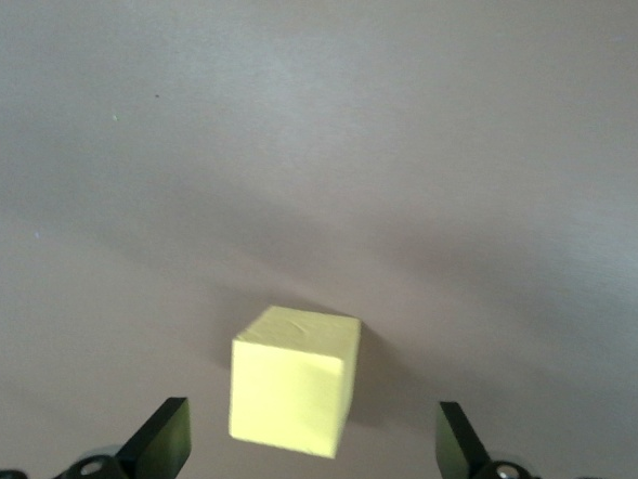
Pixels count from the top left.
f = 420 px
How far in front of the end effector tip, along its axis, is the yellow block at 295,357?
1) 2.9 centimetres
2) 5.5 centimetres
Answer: 2
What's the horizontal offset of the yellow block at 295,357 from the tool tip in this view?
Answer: 1.3 centimetres to the left
